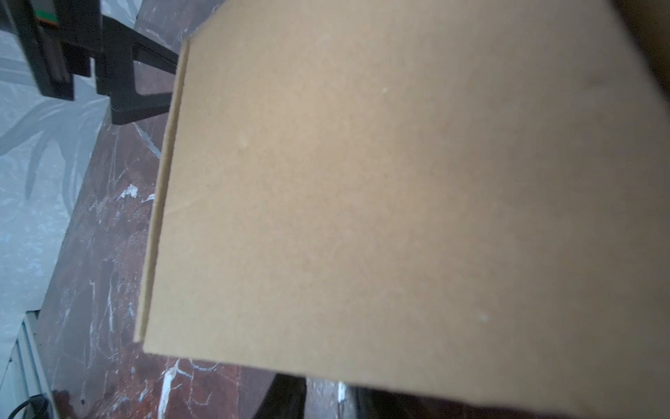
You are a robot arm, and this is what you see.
From the lens, the surface at (168, 60) is about 18.0 cm away.
Between the surface at (105, 141) and the surface at (295, 145), the nearer to the camera turns out to be the surface at (295, 145).
Subtracting the depth of the surface at (325, 95) from that of the surface at (67, 332) gives 22.1 cm.
The image puts the surface at (151, 367) at a depth of 17.9 cm.
